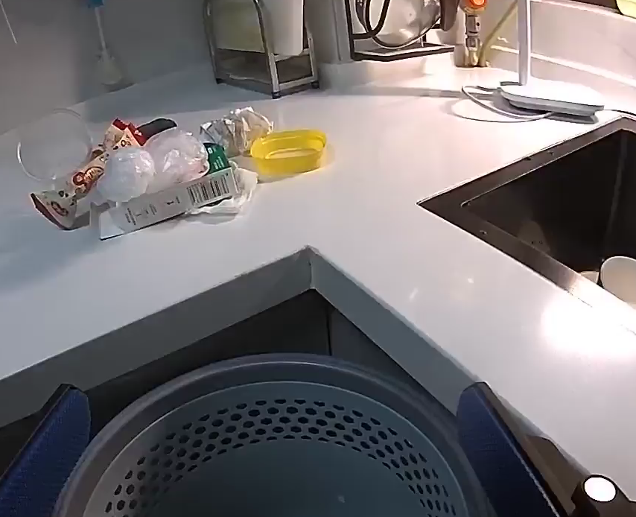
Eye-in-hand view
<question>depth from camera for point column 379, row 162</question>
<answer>0.416 meters</answer>
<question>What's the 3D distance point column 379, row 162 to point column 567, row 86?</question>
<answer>0.361 meters</answer>
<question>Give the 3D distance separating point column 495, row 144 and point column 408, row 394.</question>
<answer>0.289 meters</answer>
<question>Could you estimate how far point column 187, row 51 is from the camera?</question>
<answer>0.744 meters</answer>
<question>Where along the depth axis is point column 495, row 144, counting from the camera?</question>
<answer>0.438 meters</answer>
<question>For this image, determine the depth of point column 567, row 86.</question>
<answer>0.546 meters</answer>
